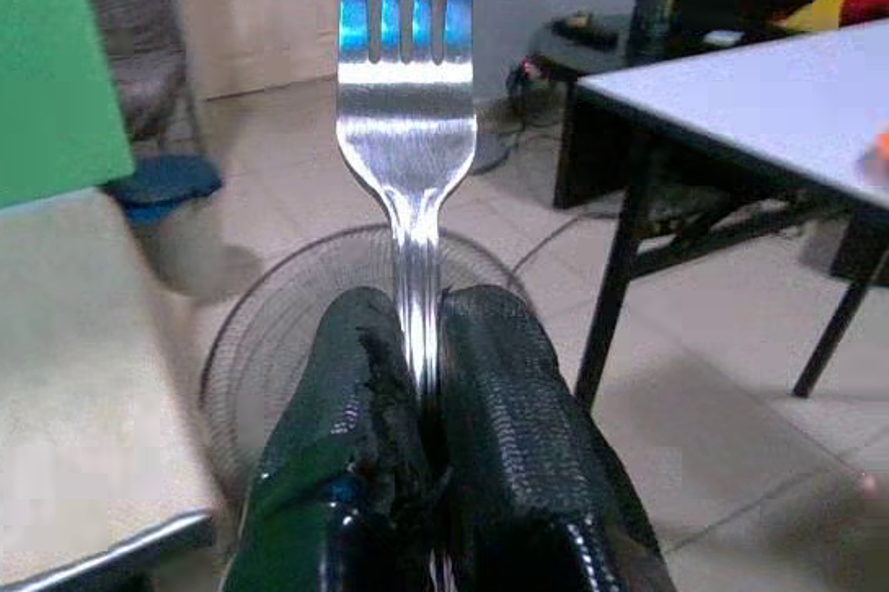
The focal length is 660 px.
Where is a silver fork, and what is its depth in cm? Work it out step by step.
Location: (406, 124)
Edges: (341, 147), (475, 147)
Size in pixels = 475 - 341 = 134 px
True size ≈ 2.4 cm
Depth = focal length · true size / size in pixels = 660 · 2.4 / 134 = 11.8 cm
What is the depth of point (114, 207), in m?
0.52
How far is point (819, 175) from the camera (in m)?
0.49
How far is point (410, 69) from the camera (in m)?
0.12
